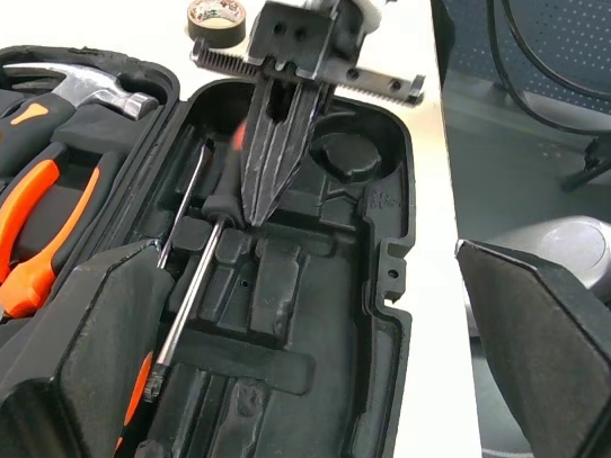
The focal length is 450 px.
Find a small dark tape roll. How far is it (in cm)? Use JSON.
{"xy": [218, 18], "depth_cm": 35.6}
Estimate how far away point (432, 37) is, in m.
0.385
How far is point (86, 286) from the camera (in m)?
0.073
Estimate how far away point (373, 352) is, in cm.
19.0
